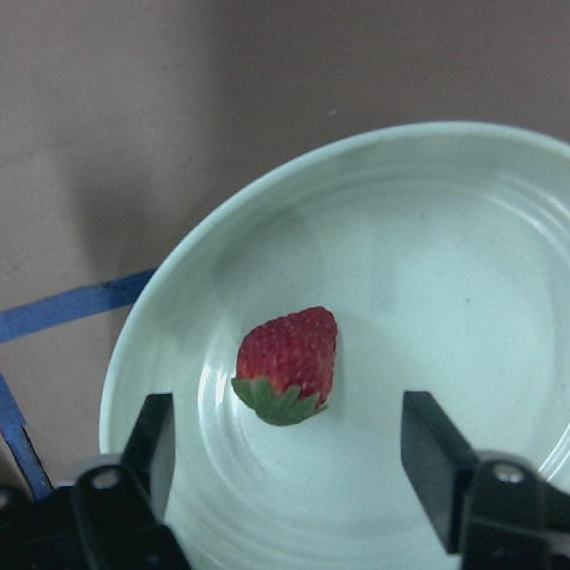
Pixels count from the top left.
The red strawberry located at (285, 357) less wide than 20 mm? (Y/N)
N

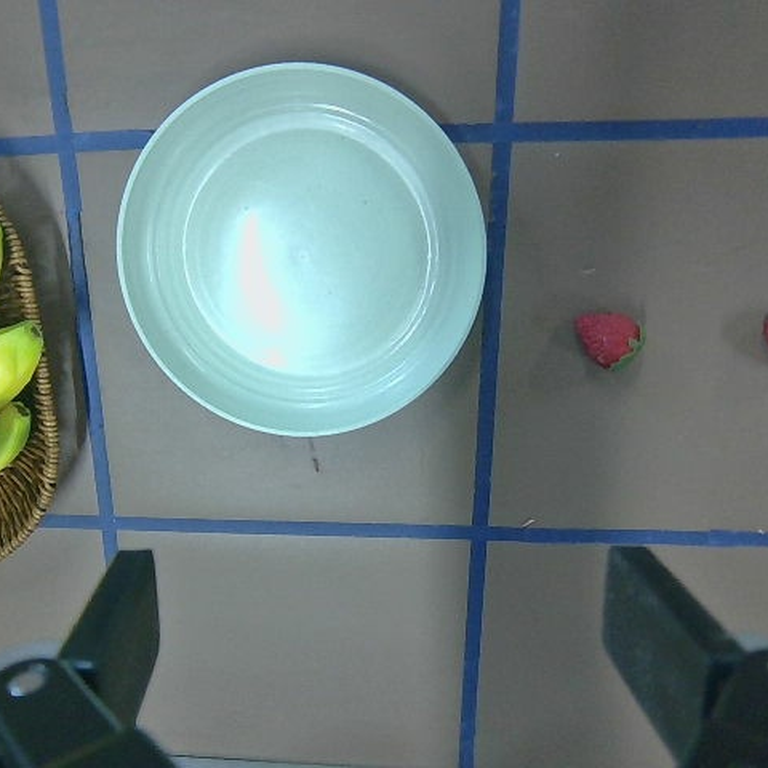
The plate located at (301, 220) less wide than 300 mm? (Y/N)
Y

